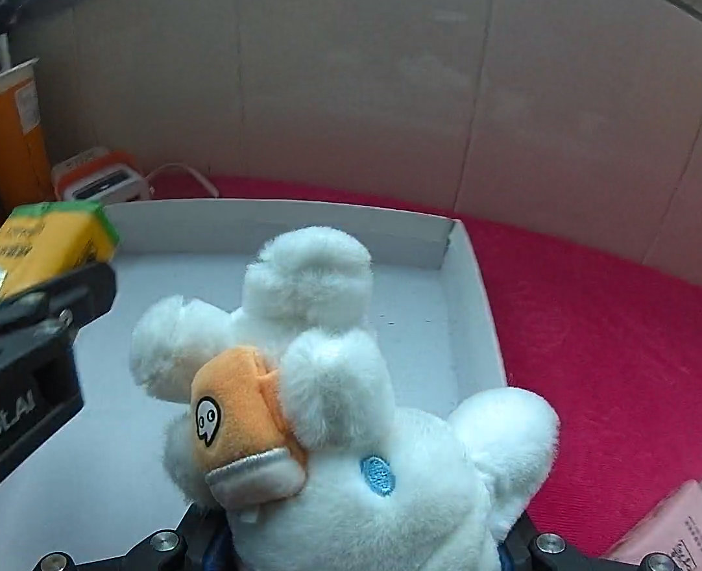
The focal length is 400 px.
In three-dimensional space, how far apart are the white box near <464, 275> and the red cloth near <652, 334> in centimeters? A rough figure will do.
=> Approximately 17 centimeters
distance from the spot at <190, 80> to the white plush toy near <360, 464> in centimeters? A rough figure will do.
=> Approximately 37 centimeters
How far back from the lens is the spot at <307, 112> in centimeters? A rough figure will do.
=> Approximately 32 centimeters
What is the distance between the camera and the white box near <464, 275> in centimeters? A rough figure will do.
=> Approximately 22 centimeters
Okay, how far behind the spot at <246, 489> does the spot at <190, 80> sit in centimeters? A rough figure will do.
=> Approximately 25 centimeters
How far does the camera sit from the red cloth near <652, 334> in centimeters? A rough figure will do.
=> Approximately 24 centimeters
